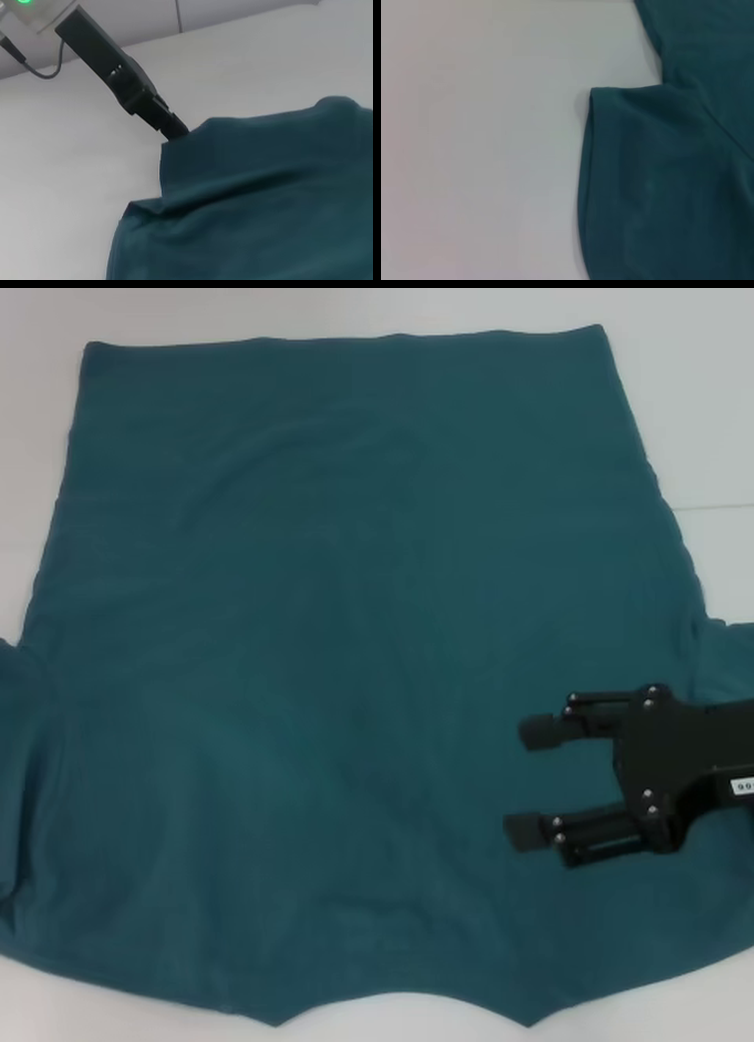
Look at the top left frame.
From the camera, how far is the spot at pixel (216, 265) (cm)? 45 centimetres
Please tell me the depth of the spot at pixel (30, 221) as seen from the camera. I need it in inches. 21 inches
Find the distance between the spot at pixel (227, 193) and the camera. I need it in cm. 51 centimetres
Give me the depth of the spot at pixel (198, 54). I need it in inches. 31 inches
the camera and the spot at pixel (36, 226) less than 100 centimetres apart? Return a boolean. True
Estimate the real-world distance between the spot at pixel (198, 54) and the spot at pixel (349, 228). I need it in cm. 37 centimetres
